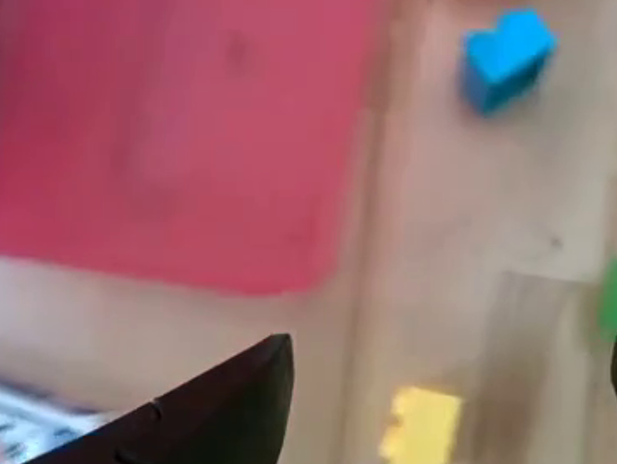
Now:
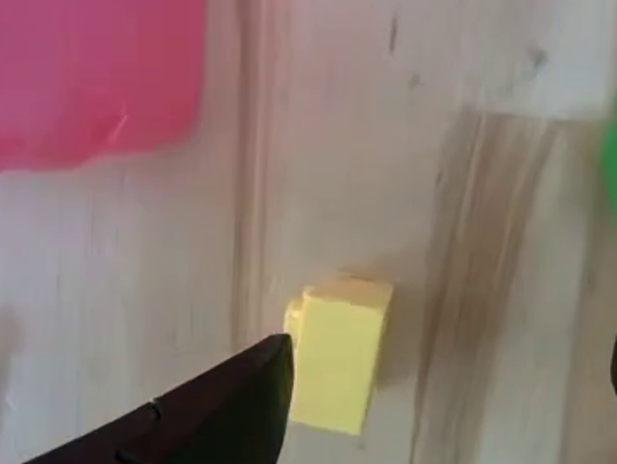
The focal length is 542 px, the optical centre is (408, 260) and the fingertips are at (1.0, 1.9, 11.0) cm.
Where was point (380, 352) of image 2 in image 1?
[454, 429]
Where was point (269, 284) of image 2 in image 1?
[371, 387]
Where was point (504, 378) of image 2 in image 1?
[535, 461]
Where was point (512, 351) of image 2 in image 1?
[540, 439]
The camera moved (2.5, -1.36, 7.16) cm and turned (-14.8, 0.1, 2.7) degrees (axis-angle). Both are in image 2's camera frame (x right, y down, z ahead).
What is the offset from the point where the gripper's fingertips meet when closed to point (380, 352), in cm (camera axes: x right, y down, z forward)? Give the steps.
Same point in image 1: (454, 429)
Lens distortion: small
With the camera's turn undone = (454, 429) rotated by (14.8, -0.1, -2.7) degrees = (455, 282)
Disparity in x = 455 − 380 = 75 px
Pixels from centre = 455 − 408 = 47 px
Depth = (focal length × move right − pixels from centre × move ahead) / disparity = (542 × 2.5 − 47 × 7.16) / 75 = (1355 − 336.52) / 75 = 1018.48 / 75 = 13.6 cm
Right of the camera = (x − centre x) × depth / focal length = (380 − 408) × 13.6 / 542 = -0.7 cm
Down from the camera = (y − centre y) × depth / focal length = (352 − 260) × 13.6 / 542 = 2.3 cm
From the fingertips = (right, down, depth) − fingertips = (-0.7, 2.3, 13.6) − (1.0, 1.9, 11.0) = (-1.7, 0.4, 2.6) cm
Would the fingertips close on that exact spot? no
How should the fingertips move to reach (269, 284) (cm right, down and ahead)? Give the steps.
Same point in image 1: (371, 387)
Lens distortion: small
With the camera's turn undone = (371, 387) rotated by (14.8, -0.1, -2.7) degrees = (374, 246)
Disparity in x = 374 − 269 = 105 px
Pixels from centre = 374 − 408 = -34 px
Depth = (focal length × move right − pixels from centre × move ahead) / disparity = (542 × 2.5 − (-34) × 7.16) / 105 = (1355 − (-243.44)) / 105 = 1598.44 / 105 = 15.2 cm
Right of the camera = (x − centre x) × depth / focal length = (269 − 408) × 15.2 / 542 = -3.9 cm
Down from the camera = (y − centre y) × depth / focal length = (284 − 260) × 15.2 / 542 = 0.7 cm
From the fingertips = (right, down, depth) − fingertips = (-3.9, 0.7, 15.2) − (1.0, 1.9, 11.0) = (-4.9, -1.2, 4.2) cm
Would the fingertips close on that exact spot? no
